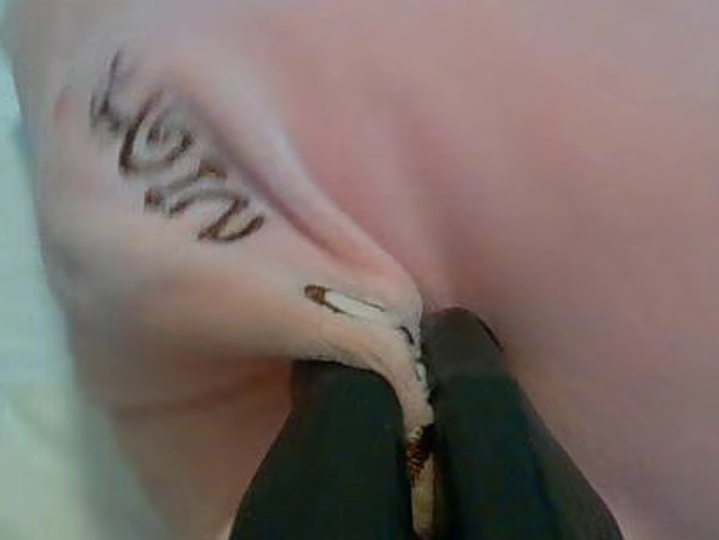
Q: Can you see whether point <660, 277> or point <396, 74> is farther from the camera? Reply in plain English.
A: Of point <660, 277> and point <396, 74>, the one sitting further away is point <396, 74>.
Q: Identify whichever of point <584, 338> and point <427, 488> lies farther from the camera. Reply in plain English.
A: Seen from the camera, of point <584, 338> and point <427, 488> the further one is point <584, 338>.
Q: What distance is there between point <427, 488> and point <660, 277> (millimeters)? Reply in plain English.
A: The real-world distance between point <427, 488> and point <660, 277> is approximately 43 mm.
Q: For this image, determine the depth of point <512, 222>. [millimeters] Reply in plain English.
A: Point <512, 222> appears at a camera distance of 98 mm.
Q: the depth at point <631, 98> (millimeters)? Reply in plain English.
A: The depth of point <631, 98> is 104 mm.
